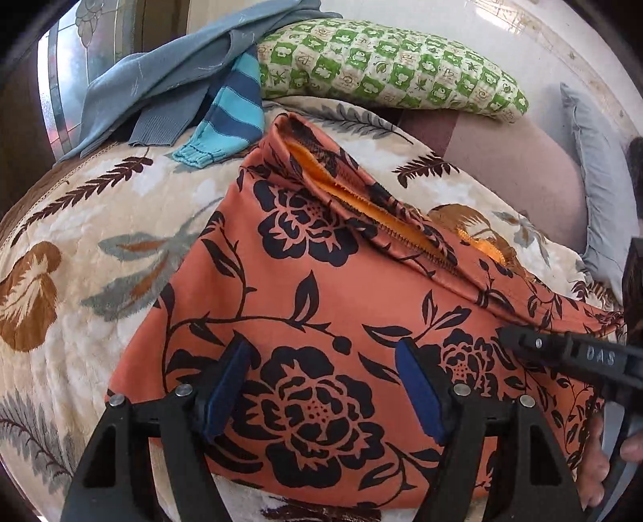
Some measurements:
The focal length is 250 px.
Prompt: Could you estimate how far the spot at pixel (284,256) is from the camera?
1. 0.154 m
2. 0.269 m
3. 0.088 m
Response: 1

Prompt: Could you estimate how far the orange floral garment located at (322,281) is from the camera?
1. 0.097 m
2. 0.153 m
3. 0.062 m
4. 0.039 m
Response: 2

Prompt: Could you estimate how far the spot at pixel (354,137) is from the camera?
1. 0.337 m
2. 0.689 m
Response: 1

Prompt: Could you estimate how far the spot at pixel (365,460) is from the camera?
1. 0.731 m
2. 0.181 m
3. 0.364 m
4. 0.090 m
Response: 4

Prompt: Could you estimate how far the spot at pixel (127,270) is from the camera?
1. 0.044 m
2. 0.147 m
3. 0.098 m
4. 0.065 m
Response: 2

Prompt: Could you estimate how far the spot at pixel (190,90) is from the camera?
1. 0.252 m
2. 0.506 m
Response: 1

